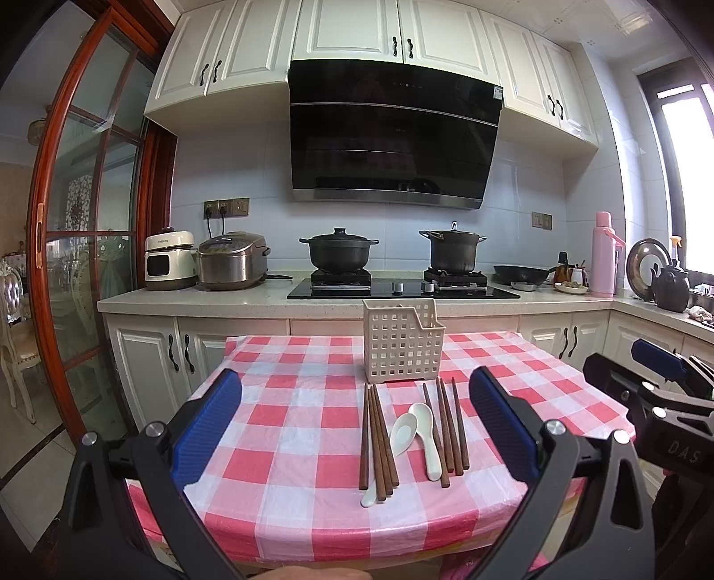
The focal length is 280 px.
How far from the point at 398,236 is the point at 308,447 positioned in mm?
1153

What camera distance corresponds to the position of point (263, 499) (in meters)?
0.222

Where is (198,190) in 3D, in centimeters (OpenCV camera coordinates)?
(-83.6, -54.8, 121.8)

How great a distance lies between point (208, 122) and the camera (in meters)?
1.070

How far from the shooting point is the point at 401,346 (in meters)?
0.493

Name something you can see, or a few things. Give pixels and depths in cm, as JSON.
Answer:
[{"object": "cream lattice-walled utensil holder", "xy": [403, 346], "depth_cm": 49.3}]

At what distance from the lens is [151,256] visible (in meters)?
0.888

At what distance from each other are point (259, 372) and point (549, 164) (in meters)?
1.896

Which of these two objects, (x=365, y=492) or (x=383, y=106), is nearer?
(x=365, y=492)

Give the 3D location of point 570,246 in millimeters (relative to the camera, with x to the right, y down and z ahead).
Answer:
(1371, -306, 1350)

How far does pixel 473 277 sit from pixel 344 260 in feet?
1.631

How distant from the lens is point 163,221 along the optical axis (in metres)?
1.177

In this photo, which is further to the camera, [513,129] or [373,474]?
[513,129]

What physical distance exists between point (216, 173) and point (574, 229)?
6.943 ft

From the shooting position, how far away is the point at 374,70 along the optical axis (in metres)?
0.819

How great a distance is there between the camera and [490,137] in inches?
39.13

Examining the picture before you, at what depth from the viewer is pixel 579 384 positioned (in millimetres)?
409

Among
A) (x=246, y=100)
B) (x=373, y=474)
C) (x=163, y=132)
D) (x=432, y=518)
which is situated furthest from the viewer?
(x=163, y=132)
